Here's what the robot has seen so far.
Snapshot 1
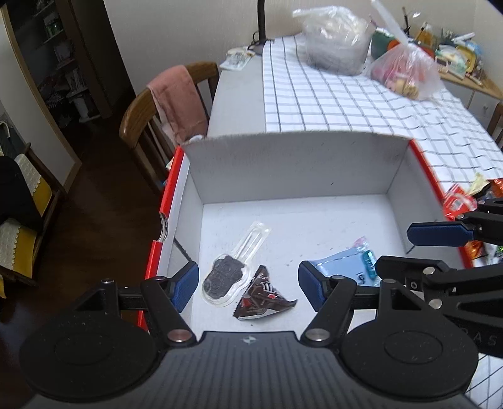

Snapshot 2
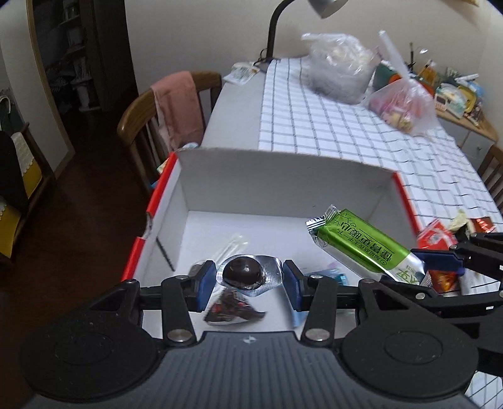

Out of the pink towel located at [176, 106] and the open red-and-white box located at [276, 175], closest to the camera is the open red-and-white box.
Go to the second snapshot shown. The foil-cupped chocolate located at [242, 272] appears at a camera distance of 15 cm.
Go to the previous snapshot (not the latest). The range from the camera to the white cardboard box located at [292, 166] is 28 cm.
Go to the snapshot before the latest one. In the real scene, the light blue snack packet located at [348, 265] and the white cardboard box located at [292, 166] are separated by 13 cm, point to point.
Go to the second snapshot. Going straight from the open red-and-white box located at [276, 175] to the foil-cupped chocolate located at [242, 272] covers 16 cm.
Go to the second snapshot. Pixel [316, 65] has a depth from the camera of 58 cm.
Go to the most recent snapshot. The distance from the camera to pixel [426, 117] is 49 cm.
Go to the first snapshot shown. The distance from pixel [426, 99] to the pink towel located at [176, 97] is 75 cm.
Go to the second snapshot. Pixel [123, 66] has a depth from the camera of 207 cm.
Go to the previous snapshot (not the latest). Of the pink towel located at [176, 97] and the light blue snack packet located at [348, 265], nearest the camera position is the light blue snack packet.
